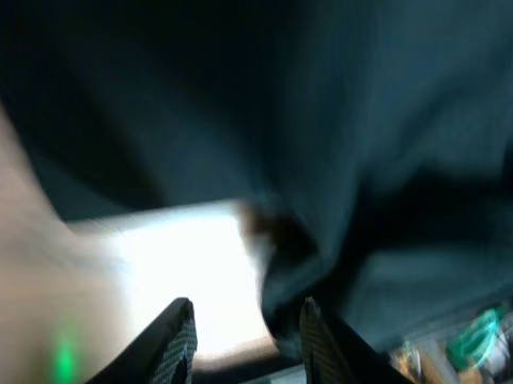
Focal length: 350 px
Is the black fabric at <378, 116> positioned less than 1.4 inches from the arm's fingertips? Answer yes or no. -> no
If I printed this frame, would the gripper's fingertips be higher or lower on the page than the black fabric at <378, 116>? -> lower
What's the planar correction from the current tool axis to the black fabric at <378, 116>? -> right 2.0 inches, up 1.6 inches
